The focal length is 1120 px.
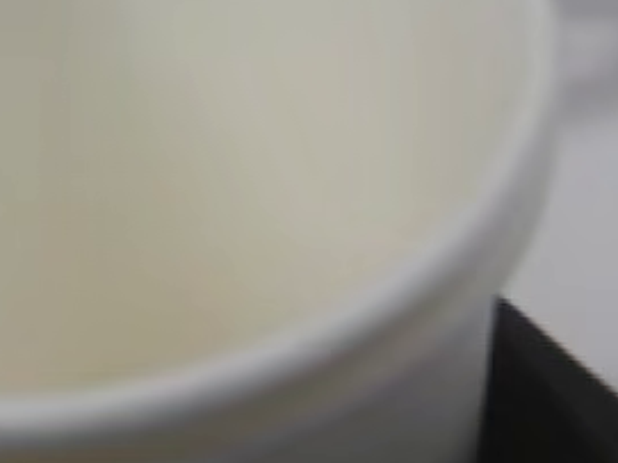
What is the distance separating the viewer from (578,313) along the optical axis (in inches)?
9.59

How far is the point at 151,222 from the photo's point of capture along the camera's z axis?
4.94 inches

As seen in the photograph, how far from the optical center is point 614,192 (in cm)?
27.0

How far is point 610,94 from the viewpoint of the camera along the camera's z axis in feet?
0.975

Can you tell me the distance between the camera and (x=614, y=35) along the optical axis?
0.317m

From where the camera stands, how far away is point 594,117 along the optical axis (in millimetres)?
291
